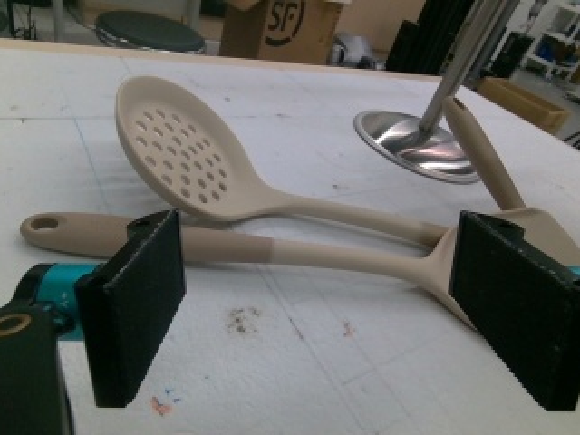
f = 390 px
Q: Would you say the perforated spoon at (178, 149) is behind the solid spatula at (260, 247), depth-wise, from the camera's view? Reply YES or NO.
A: YES
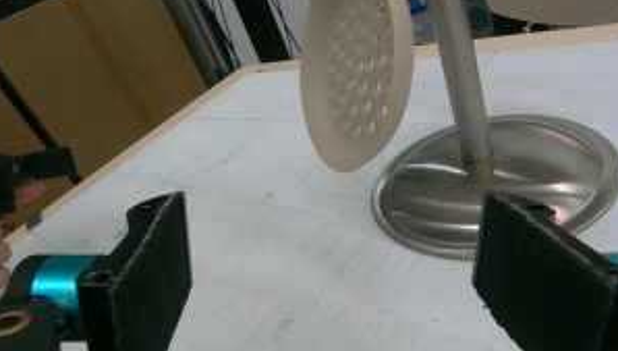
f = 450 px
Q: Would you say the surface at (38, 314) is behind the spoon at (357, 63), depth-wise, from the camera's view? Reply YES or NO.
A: NO
